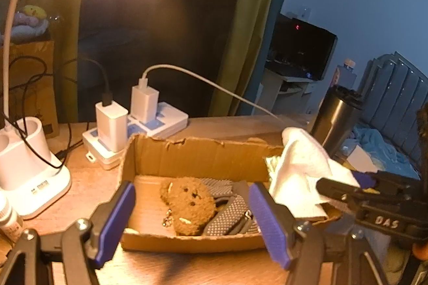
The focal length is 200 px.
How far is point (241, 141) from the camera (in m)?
0.396
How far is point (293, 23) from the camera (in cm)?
142.8
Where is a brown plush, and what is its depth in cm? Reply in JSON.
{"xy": [187, 206], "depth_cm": 20.9}
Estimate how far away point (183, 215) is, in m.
0.204
